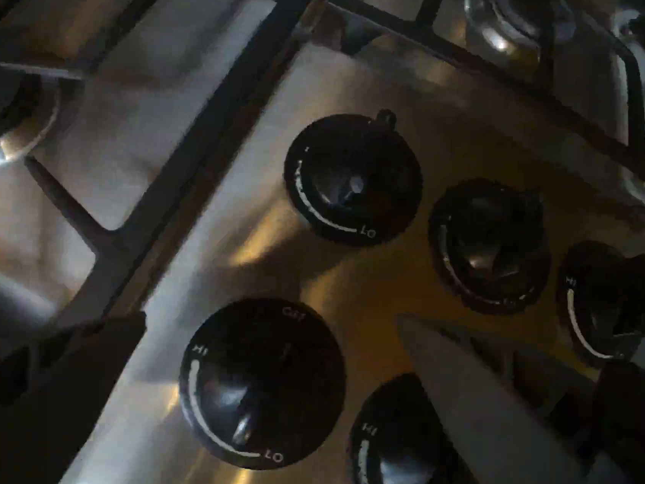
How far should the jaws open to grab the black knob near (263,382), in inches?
Approx. 2.7 in.
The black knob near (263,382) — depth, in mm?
Approx. 138 mm.
